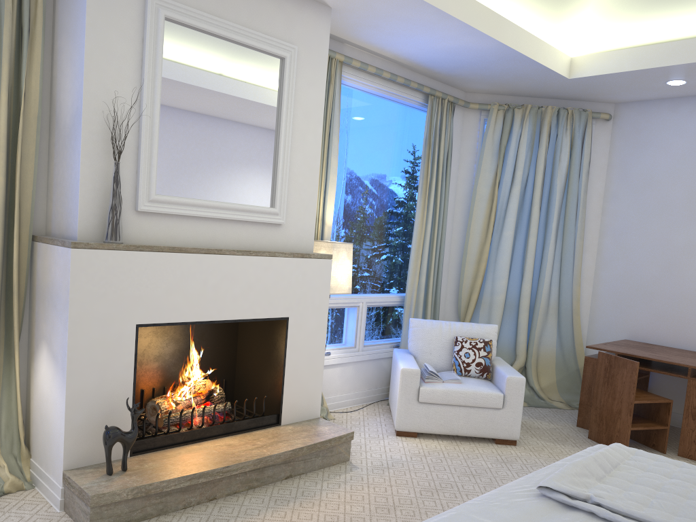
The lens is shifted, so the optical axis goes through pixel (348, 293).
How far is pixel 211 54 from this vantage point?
286 centimetres

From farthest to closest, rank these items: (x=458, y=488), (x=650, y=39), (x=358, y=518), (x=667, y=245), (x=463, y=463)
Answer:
1. (x=667, y=245)
2. (x=650, y=39)
3. (x=463, y=463)
4. (x=458, y=488)
5. (x=358, y=518)

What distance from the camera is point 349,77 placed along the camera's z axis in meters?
4.03

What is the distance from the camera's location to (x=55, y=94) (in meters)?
2.71

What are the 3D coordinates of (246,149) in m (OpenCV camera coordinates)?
(-0.52, -0.73, 3.07)

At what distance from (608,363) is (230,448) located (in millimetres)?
2550

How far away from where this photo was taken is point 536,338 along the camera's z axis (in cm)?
498

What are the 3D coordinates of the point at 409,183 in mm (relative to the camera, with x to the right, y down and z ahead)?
(483, -864, 4721)

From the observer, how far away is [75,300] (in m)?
2.47

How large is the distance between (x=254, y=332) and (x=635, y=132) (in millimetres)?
3479

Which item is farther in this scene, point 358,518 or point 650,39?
point 650,39

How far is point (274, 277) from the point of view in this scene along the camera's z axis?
318 cm

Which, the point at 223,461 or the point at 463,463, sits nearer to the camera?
the point at 223,461

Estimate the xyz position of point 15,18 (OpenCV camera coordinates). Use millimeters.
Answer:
(-1416, -1169, 2562)

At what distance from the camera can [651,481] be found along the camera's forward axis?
1915 mm

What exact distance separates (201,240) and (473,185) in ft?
9.17

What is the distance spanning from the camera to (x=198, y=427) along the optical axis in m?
3.06

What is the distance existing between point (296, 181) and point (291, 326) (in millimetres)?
805

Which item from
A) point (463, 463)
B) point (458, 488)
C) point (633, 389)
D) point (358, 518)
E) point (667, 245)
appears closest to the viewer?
point (358, 518)

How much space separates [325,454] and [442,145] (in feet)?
8.64

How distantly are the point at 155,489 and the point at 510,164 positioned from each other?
3.72 meters

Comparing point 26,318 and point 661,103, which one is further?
point 661,103

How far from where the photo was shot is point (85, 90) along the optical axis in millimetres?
2492
